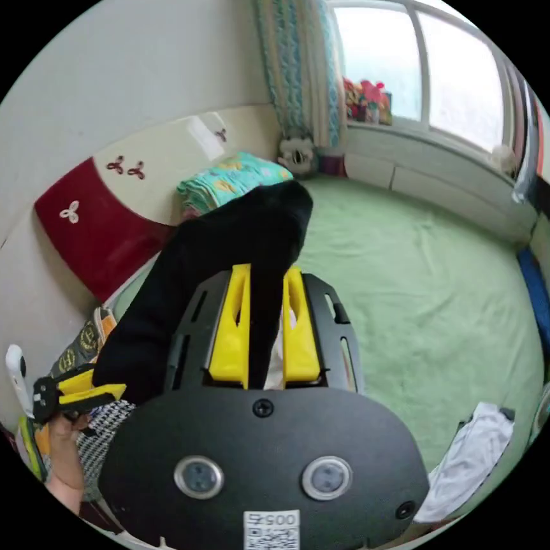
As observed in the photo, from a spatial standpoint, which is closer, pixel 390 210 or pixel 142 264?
pixel 142 264

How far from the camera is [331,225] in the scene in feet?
2.783

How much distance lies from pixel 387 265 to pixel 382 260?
1.24 inches

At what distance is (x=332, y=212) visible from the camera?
0.926 m

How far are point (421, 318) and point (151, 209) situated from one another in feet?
3.842

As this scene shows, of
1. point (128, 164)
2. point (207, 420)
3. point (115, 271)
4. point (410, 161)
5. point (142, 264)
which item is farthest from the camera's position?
point (410, 161)

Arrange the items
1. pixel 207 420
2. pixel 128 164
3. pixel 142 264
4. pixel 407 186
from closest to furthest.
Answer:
pixel 207 420
pixel 128 164
pixel 142 264
pixel 407 186

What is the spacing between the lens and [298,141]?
109.5 centimetres

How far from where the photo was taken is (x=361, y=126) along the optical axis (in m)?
0.915

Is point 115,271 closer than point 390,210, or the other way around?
point 115,271

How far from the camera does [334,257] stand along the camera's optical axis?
69.8 cm

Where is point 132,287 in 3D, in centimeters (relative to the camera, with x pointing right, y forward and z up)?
(-66.8, 67.3, -6.2)

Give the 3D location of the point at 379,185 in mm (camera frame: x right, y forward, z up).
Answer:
(801, 1122, 678)

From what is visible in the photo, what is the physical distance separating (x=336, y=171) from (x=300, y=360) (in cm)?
154.2

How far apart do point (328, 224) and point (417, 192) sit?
85.6 centimetres

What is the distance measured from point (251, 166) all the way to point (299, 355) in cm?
92.7

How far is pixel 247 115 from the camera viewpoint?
0.903 metres

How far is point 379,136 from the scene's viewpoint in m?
0.891

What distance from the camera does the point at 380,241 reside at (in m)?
0.730

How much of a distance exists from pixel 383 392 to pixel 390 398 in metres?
0.027

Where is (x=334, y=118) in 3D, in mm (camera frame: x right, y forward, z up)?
(424, 909, 1074)

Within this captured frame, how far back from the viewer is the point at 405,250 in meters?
0.677

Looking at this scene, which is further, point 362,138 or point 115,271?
point 362,138
